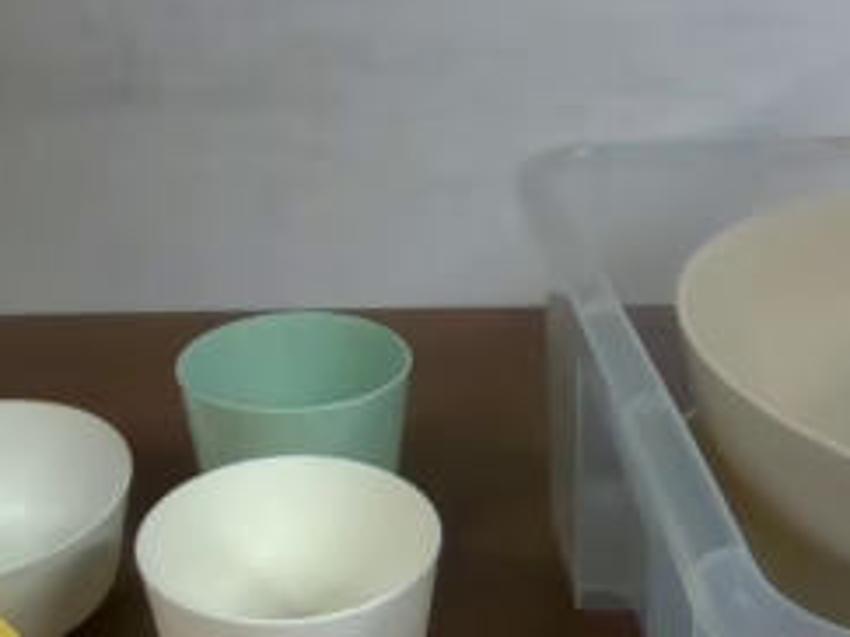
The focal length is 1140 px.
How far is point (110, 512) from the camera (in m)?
0.377
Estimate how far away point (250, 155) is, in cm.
59.8
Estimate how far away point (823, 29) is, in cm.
54.6
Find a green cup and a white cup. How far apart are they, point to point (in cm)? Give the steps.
Green cup: pixel (292, 379), depth ≈ 41.0 cm
White cup: pixel (285, 547), depth ≈ 33.1 cm
Gap in the image plane ≈ 5.4 cm
Depth gap = 41.0 − 33.1 = 7.9 cm
Total distance = √(gap in the image plane² + depth gap²) = √(5.4² + 7.9²) = 9.6 cm
